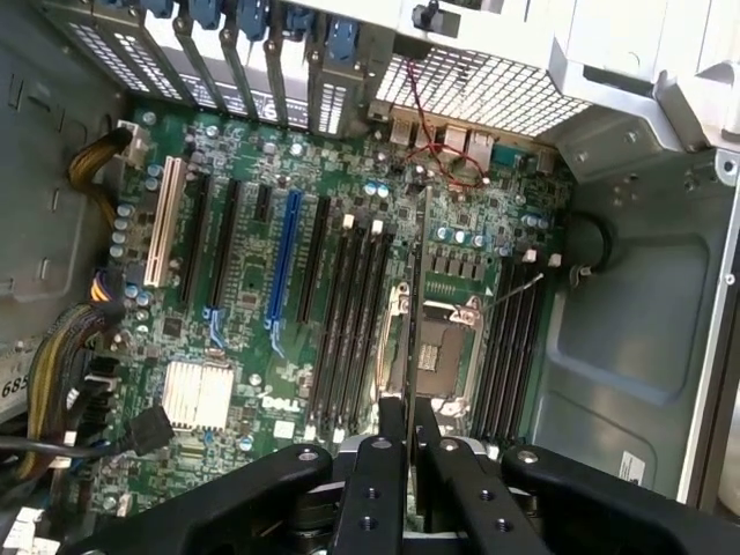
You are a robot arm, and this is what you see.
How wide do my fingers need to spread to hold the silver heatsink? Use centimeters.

4.3 centimetres

